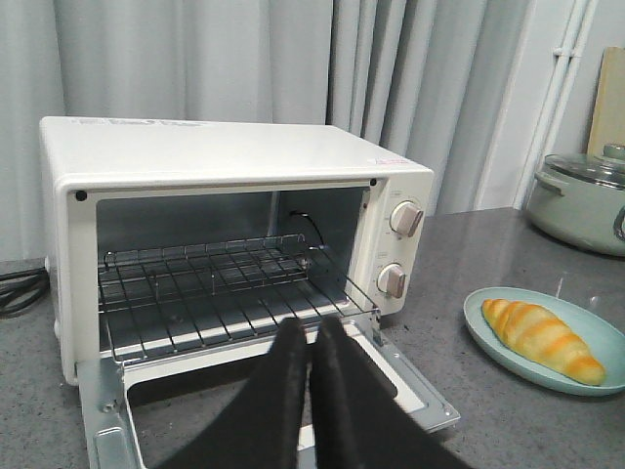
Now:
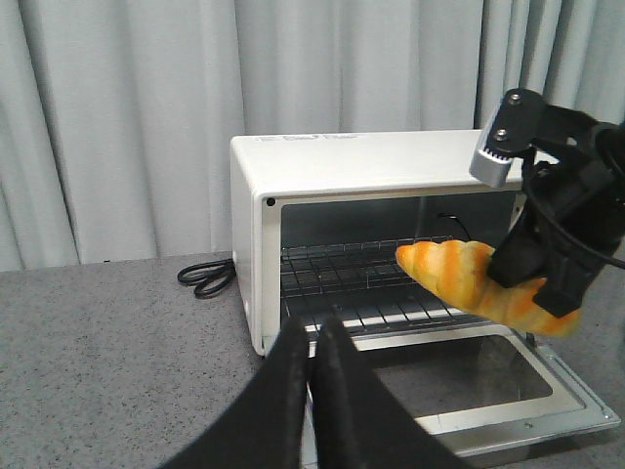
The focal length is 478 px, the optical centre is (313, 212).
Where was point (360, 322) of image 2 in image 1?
[198, 336]
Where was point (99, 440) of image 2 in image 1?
out of view
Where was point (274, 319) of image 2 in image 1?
[91, 339]
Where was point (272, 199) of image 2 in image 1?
[83, 192]
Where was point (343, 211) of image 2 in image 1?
[187, 209]
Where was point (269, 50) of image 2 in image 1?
[95, 19]
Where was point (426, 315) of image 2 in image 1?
[272, 321]
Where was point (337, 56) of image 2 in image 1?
[180, 36]
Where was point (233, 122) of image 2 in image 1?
[49, 101]
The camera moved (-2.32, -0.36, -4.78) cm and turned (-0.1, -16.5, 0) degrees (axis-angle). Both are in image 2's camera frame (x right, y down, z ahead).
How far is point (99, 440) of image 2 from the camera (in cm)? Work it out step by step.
In image 1: out of view, so can't triangulate
Depth ≈ 41.5 cm
